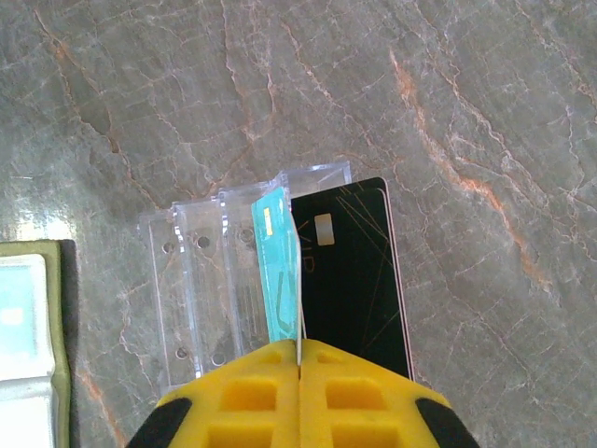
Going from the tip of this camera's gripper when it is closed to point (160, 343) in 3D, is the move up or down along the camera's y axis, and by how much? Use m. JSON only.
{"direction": "down", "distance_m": 0.036}

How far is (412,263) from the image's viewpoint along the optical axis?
0.223 metres

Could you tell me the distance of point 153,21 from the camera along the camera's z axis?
0.219 meters

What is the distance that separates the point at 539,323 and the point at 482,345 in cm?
4.0

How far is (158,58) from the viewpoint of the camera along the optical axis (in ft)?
0.717

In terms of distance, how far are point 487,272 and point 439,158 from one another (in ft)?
0.252

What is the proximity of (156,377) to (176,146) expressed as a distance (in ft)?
0.446

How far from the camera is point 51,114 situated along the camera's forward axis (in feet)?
0.699

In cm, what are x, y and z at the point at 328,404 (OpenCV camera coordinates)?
(0.5, 3.5, 6.9)

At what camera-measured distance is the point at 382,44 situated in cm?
22.8

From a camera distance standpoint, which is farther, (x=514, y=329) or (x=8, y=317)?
(x=514, y=329)

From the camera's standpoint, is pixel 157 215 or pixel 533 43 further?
pixel 533 43

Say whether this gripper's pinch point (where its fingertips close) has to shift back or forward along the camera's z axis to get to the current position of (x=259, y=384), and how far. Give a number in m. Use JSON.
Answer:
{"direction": "back", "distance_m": 0.023}

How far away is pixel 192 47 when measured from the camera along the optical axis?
220 mm

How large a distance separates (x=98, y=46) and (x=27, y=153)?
2.99 inches

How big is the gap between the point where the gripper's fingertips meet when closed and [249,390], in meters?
0.025

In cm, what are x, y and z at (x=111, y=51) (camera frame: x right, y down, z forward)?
(-11.5, -10.2, 21.7)

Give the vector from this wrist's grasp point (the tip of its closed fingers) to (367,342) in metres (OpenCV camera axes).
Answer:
(0.021, 0.004, 0.025)

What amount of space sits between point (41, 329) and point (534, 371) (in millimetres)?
291

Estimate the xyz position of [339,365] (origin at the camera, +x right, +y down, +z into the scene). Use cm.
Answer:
(0.8, 3.0, 7.6)

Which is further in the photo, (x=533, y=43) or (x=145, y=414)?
(x=533, y=43)

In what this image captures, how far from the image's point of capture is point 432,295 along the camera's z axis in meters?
0.223

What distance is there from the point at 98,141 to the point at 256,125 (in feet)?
0.308

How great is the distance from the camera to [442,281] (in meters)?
0.224

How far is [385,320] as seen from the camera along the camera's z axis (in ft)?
0.370
